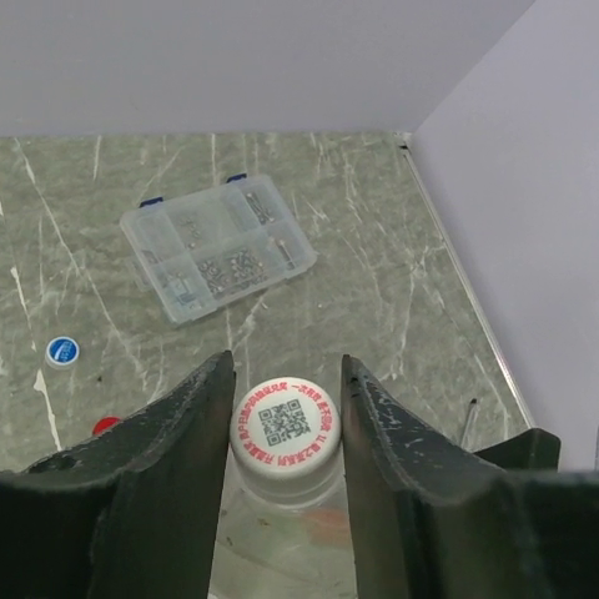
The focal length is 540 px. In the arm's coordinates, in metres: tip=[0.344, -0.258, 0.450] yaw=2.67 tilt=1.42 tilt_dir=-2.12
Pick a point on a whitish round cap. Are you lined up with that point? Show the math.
Whitish round cap: pixel (283, 418)
Spot straight below the gripper: (83, 526)
Error right in the picture ≈ -0.002 m
Error up in the picture ≈ -0.016 m (measured parallel to the ground, though from here the point appears above the landing spot)
Picture right, in the arm's axes = (cos(yaw), sin(yaw)) = (cos(2.67), sin(2.67)) = (-0.891, 0.454)
Picture up, in the arm's axes = (-sin(yaw), cos(yaw)) = (-0.454, -0.891)
Move = error right · picture right + error up · picture up = -0.002 · (-0.891, 0.454) + (-0.016) · (-0.454, -0.891) = (0.009, 0.013) m
New position = tip + move = (0.344, -0.258) + (0.009, 0.013) = (0.353, -0.245) m
Distance to move = √(0.009² + 0.013²) = 0.016 m
Lined up (within 0.02 m)? 0.016 < 0.02, so yes
